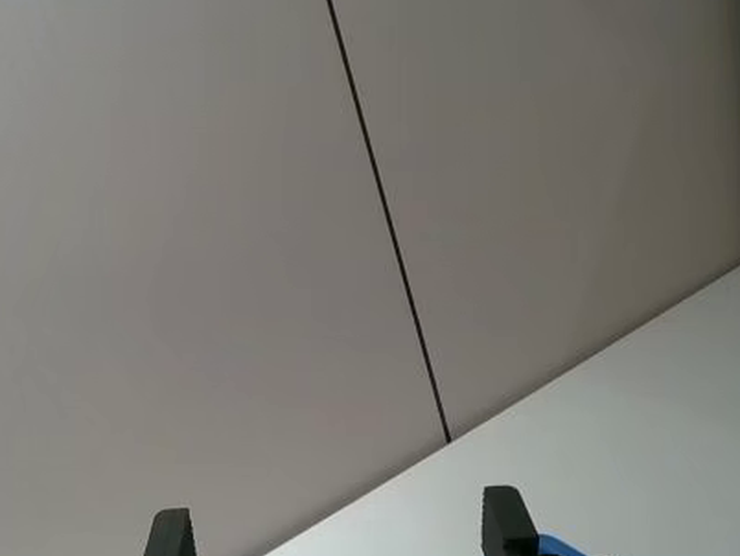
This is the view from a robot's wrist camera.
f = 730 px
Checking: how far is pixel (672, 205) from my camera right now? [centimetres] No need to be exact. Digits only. 73
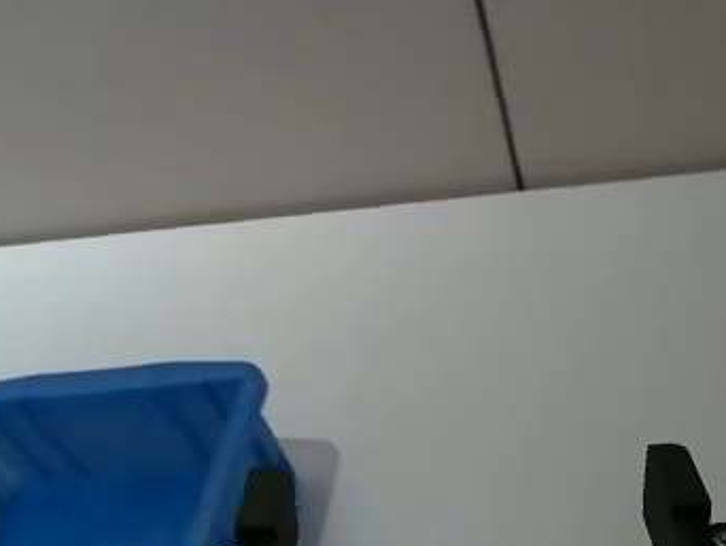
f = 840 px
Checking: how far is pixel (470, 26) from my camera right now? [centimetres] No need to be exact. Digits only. 46
